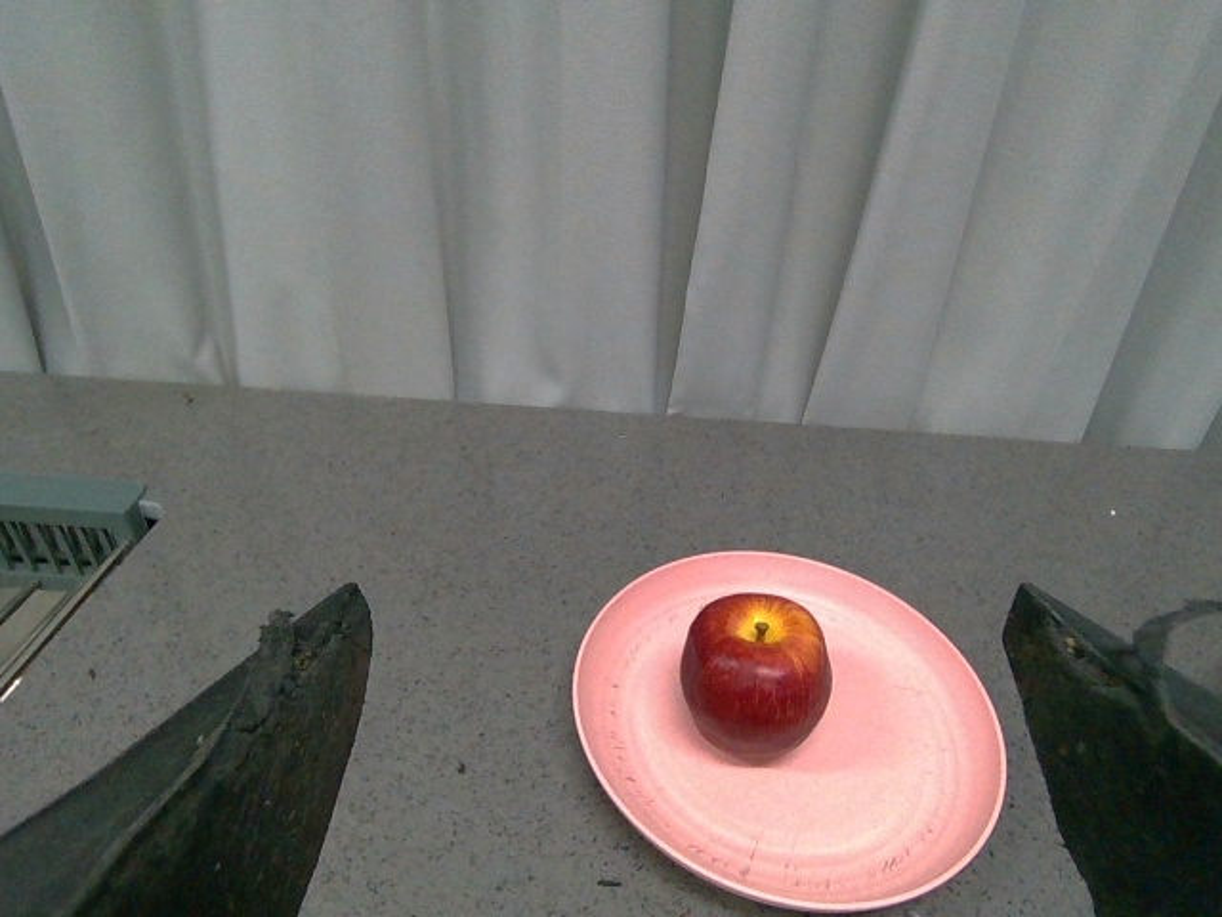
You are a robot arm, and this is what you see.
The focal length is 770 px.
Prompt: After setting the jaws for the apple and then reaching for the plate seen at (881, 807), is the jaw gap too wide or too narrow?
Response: Too narrow

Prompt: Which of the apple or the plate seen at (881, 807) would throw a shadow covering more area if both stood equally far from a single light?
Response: The plate

